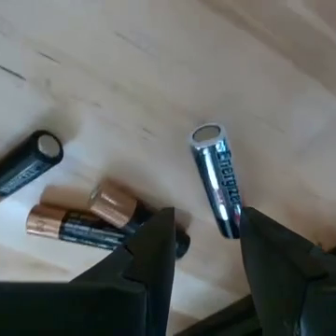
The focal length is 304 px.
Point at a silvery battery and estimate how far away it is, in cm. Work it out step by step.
Location: (215, 182)
Edges: (203, 186), (235, 177)
Span in the image = sqrt((235 - 203)^2 + (186 - 177)^2) = 33 px
Real span: about 1.2 cm
Depth = focal length * real span / span in the image = 304 * 1.2 / 33 = 11.1 cm
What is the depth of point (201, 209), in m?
0.14
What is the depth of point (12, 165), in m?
0.11
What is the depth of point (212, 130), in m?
0.10
